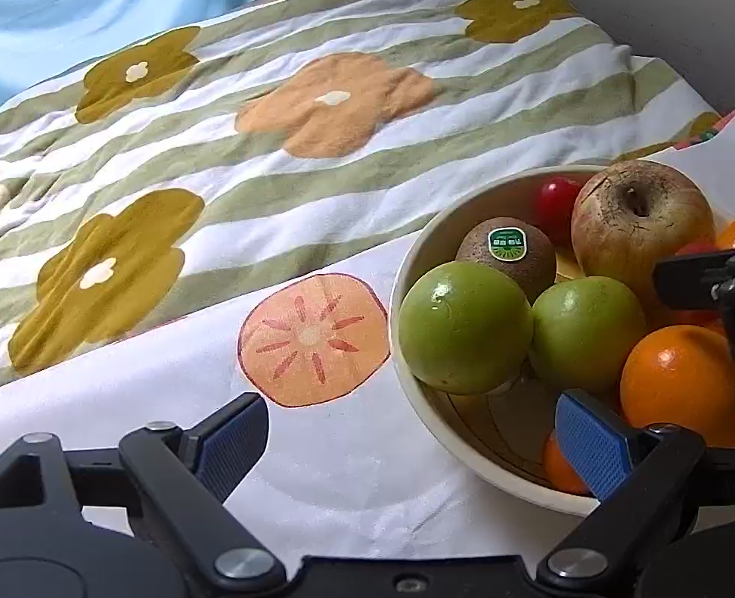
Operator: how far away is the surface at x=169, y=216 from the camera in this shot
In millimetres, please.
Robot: 665 mm
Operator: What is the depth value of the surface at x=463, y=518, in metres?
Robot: 0.221 m
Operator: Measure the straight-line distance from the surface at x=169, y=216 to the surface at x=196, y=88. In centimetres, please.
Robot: 34.1 cm
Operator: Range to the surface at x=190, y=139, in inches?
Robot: 30.6 in
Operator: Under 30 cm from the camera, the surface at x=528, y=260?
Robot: Yes
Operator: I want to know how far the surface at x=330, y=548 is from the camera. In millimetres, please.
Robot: 222 mm
